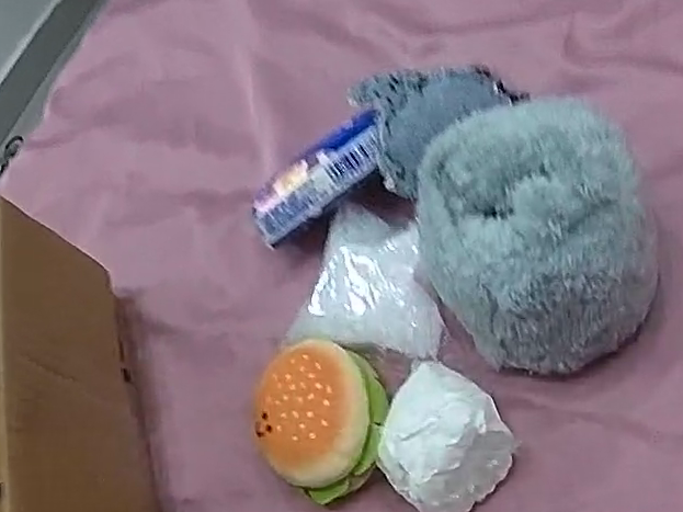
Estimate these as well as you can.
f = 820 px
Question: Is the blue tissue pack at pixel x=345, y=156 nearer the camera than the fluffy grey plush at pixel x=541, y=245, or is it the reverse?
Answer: fluffy grey plush

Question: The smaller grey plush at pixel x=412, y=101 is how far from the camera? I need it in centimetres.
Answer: 32.9

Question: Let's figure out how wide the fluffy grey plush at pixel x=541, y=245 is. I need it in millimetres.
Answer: 75

